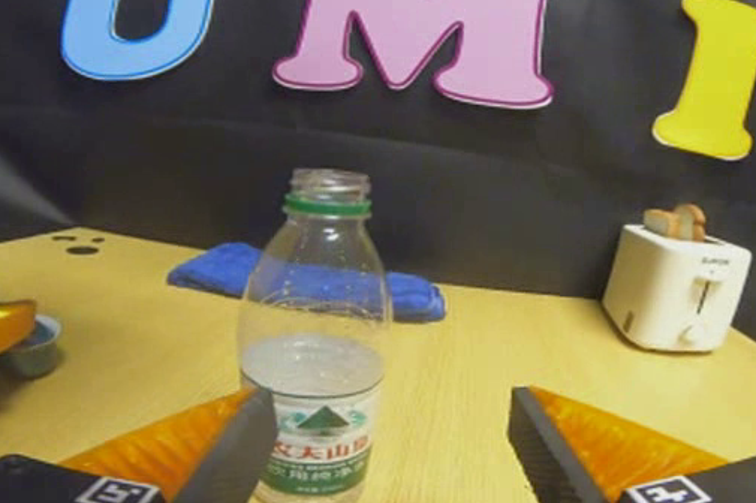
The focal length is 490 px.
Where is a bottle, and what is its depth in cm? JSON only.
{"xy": [315, 312], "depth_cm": 19.7}
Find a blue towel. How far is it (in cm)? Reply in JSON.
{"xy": [216, 274], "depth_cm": 61.2}
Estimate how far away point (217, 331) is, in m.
0.497
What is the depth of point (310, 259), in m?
0.200
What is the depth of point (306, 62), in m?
0.661
